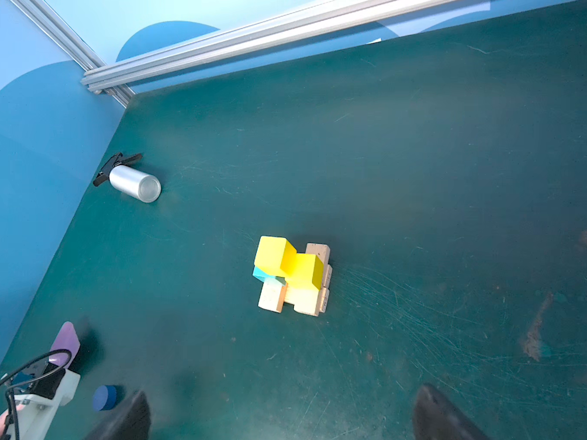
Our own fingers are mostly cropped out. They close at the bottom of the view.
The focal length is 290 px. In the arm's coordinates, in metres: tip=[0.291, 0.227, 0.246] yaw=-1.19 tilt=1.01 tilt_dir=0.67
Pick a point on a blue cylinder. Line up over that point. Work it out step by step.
Blue cylinder: pixel (105, 397)
Going straight down, the gripper lands at: (371, 399)
Error right in the image: about -0.354 m
Error up in the image: about 0.005 m
Image right, in the arm's axes = (cos(yaw), sin(yaw)) = (cos(-1.19), sin(-1.19)) = (0.372, -0.928)
Image up, in the arm's axes = (-sin(yaw), cos(yaw)) = (0.928, 0.372)
Move = error right * image right + error up * image up = -0.354 * (0.372, -0.928) + 0.005 * (0.928, 0.372) = (-0.127, 0.330) m
New position = tip + move = (0.291, 0.227) + (-0.127, 0.330) = (0.164, 0.557) m
Length of the move = sqrt((-0.127)^2 + 0.330^2) = 0.354 m
Lined up before the move (within 0.02 m)? 0.354 >= 0.02, so no
